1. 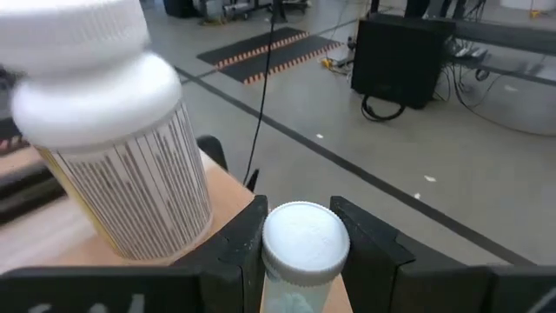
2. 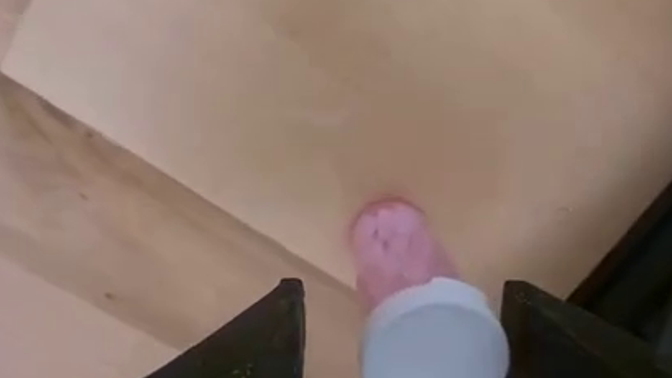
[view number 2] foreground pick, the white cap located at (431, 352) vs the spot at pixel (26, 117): The white cap located at (431, 352).
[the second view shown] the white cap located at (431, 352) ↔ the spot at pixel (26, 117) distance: 0.12m.
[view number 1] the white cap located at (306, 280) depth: 0.08m.
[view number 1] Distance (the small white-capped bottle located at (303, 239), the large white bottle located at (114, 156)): 0.08m.
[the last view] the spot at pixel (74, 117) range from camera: 0.14m.
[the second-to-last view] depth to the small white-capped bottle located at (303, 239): 0.08m.
